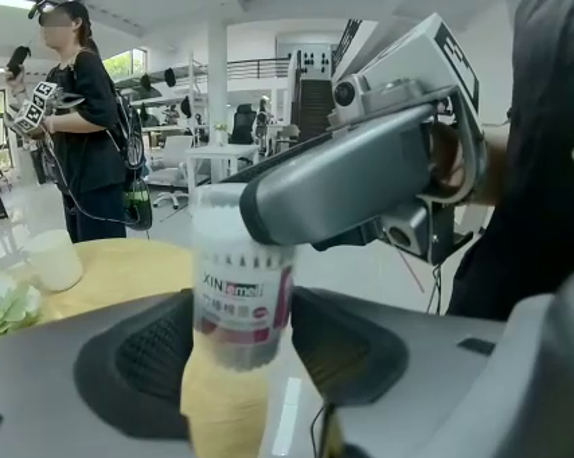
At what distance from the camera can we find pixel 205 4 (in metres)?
1.633

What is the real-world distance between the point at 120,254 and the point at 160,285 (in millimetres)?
143

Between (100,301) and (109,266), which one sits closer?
(100,301)

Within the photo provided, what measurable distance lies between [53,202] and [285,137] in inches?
185.16

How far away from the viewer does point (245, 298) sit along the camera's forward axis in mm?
81

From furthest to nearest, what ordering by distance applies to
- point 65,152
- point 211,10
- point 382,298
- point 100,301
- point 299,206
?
point 211,10
point 382,298
point 65,152
point 100,301
point 299,206

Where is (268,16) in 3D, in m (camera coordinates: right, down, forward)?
(-0.081, -2.841, 1.852)

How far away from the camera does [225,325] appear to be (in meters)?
0.087

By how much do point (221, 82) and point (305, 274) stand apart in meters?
2.696

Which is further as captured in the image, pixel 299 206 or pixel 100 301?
pixel 100 301

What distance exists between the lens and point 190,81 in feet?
6.192

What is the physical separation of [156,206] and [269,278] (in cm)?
270.4

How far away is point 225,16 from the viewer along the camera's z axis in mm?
1813

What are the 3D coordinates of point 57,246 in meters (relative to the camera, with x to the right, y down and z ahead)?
(-0.363, 0.050, 0.203)

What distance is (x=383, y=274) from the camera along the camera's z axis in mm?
1608

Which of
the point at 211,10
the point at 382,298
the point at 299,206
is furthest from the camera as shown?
the point at 211,10

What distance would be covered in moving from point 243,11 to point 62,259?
3.379 m

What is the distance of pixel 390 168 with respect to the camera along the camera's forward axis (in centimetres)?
6.8

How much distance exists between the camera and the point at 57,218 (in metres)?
1.559

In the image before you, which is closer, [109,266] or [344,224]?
[344,224]

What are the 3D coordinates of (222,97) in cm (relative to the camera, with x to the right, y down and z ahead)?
(-85.3, -186.3, 237.0)

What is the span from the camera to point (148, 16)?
1552mm

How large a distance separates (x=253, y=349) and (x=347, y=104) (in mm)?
158
